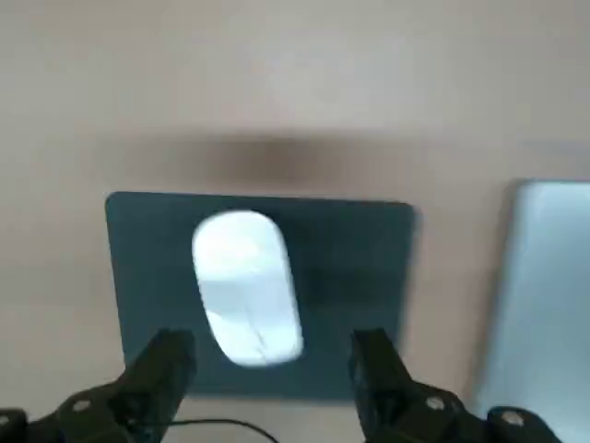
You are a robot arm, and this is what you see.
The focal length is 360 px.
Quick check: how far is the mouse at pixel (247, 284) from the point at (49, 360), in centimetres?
They're about 18.2 cm apart.
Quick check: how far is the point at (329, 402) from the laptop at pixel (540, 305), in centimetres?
They're about 16.8 cm apart.
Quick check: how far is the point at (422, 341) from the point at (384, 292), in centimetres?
They're about 5.0 cm apart.
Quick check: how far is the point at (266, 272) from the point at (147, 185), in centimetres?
They're about 9.7 cm apart.
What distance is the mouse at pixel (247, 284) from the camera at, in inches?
That's 8.8 in.
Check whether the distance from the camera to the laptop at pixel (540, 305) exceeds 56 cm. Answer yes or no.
no
